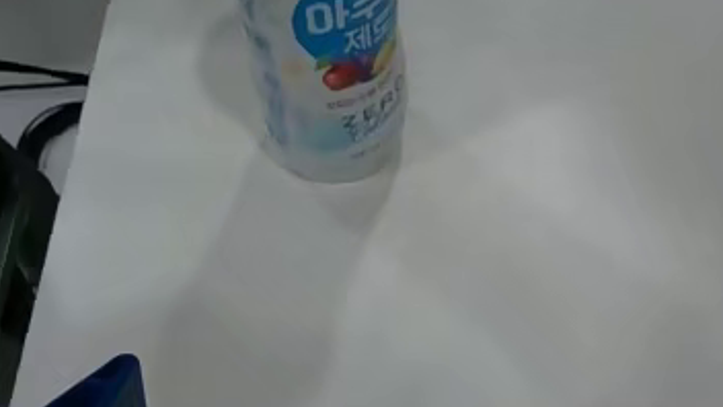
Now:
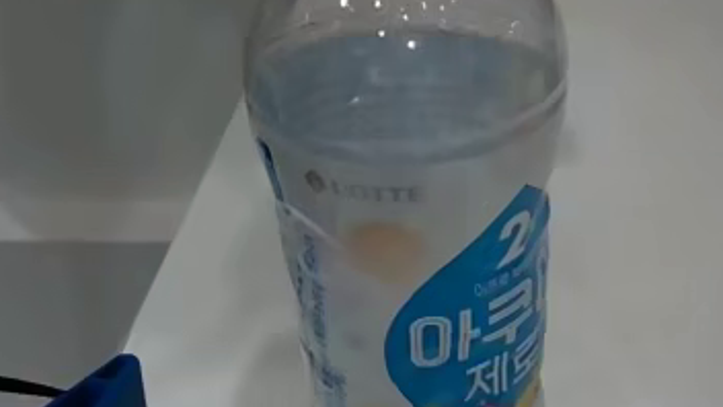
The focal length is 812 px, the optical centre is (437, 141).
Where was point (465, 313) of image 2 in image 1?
[339, 1]
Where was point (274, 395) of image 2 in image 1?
[221, 58]
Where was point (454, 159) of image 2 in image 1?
out of view
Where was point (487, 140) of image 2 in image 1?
out of view
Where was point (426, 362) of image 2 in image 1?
[318, 31]
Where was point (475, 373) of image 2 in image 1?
[349, 36]
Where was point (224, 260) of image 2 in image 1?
out of view
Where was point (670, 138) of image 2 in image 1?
out of view
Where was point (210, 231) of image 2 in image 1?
out of view
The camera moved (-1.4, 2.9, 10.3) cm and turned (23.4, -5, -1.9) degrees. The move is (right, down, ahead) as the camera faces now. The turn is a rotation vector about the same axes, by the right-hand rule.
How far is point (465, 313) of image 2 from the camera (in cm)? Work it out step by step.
In image 1: (339, 1)
Lens distortion: small
Without the rotation = (339, 1) rotated by (-23.4, 5, 1.9) degrees = (410, 336)
Parallax in x = 410 − 465 = -55 px
Pixels from centre = 410 − 437 = -27 px
Depth = (focal length × move right − pixels from centre × move ahead) ÷ parallax = (812 × (-1.4) − (-27) × 10.3) ÷ (-55) = (-1136.8 − (-278.1)) ÷ (-55) = -858.7 ÷ (-55) = 15.6 cm
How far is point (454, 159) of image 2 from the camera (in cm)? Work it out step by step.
In image 1: out of view, so can't triangulate
Depth by eye ≈ 13.9 cm
